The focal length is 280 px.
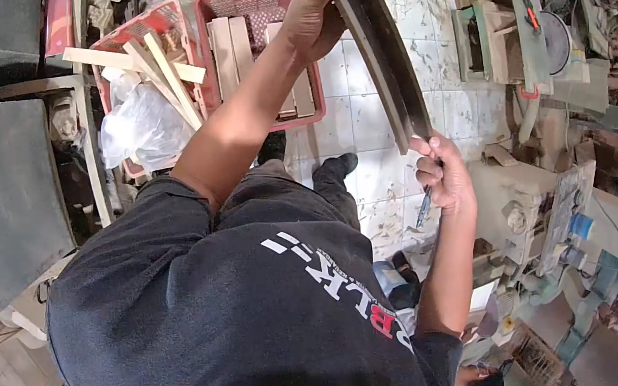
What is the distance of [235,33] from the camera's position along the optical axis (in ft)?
3.311

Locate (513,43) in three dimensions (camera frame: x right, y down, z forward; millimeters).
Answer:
(1158, -753, 1070)

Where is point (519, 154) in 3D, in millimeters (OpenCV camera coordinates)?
(1625, -241, 1698)

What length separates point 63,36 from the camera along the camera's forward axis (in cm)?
51.1

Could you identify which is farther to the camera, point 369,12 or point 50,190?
point 50,190

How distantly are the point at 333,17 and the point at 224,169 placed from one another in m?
0.253

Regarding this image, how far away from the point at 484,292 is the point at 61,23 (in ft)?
7.268

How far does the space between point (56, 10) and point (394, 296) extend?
1965 mm

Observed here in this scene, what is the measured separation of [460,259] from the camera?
408 millimetres

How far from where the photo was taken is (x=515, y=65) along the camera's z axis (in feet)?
3.732

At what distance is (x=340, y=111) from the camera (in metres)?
1.407

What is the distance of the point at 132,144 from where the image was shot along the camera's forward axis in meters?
0.647

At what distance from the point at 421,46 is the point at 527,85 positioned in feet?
2.263

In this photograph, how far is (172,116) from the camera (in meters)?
0.688

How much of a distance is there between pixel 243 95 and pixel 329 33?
146 mm

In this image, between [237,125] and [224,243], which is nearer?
[224,243]

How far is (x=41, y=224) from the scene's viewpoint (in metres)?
0.456

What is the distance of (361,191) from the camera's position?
1.555m

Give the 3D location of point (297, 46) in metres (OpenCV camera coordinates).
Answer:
(-0.010, -0.183, 0.320)

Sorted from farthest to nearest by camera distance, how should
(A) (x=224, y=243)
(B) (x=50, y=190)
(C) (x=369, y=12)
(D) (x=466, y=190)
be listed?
(B) (x=50, y=190) → (D) (x=466, y=190) → (C) (x=369, y=12) → (A) (x=224, y=243)

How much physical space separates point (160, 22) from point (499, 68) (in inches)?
63.61

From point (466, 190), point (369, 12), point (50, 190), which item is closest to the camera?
point (369, 12)
